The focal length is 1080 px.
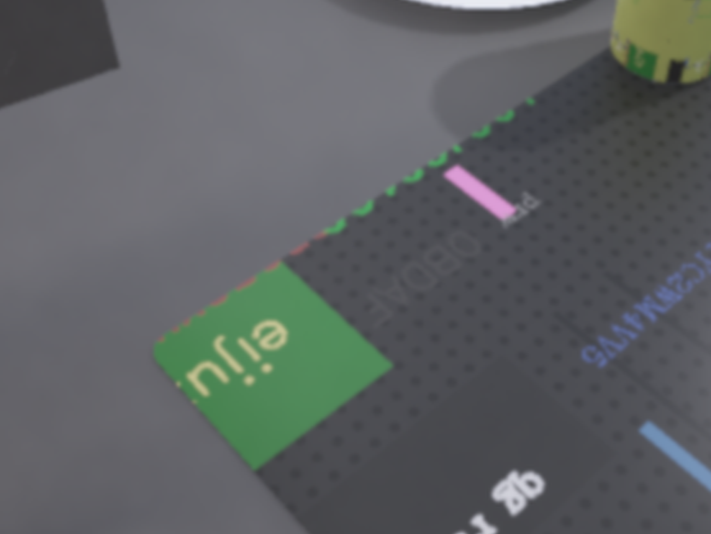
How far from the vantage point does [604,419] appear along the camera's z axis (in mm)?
468

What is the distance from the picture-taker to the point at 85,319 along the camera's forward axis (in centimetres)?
51.6

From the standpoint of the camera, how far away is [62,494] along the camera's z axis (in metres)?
0.46

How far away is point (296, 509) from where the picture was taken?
448 mm

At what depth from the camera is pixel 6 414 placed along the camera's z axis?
1.590ft

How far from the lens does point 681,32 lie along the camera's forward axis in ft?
1.88
